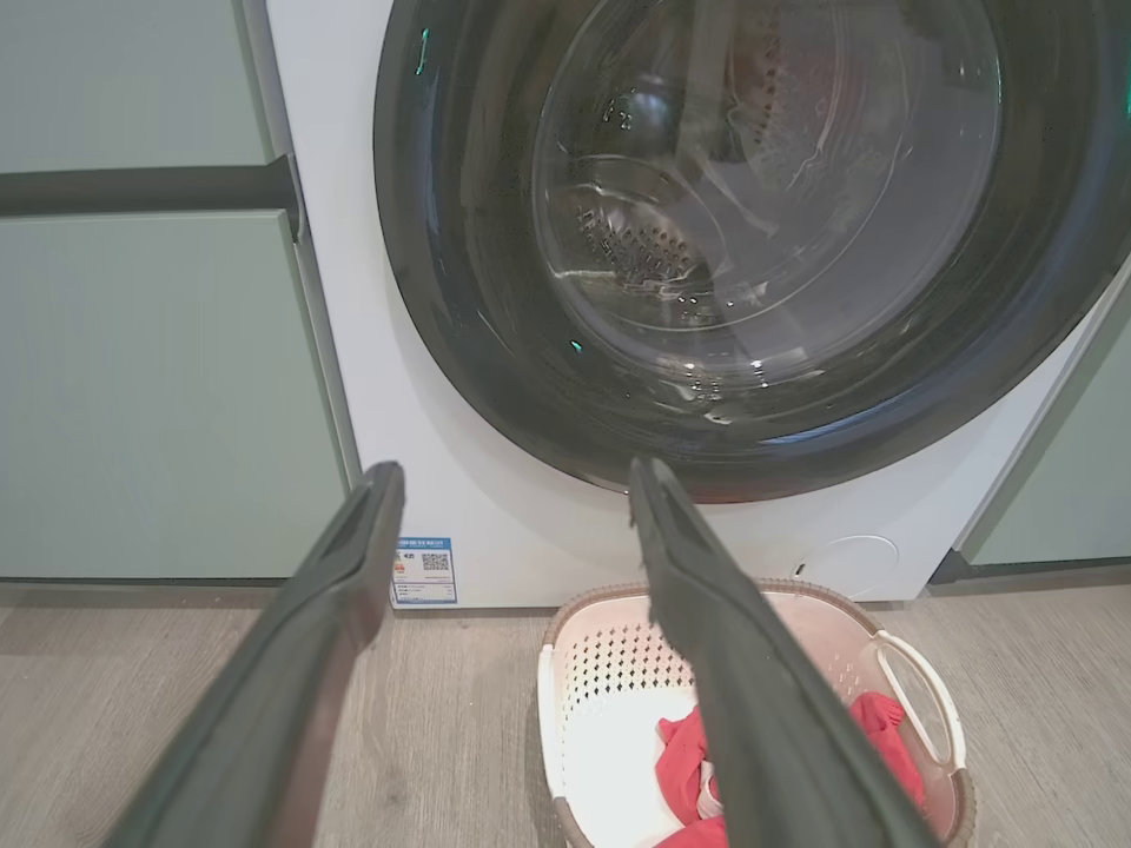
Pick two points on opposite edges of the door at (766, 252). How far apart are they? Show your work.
Physical size ≈ 47.2 cm
Edge pixels: (388, 252), (1120, 252)
Size in the image = 1120 - 388 = 732 px
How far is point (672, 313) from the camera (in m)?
0.459
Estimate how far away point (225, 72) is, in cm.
33.5
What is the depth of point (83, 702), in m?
0.613
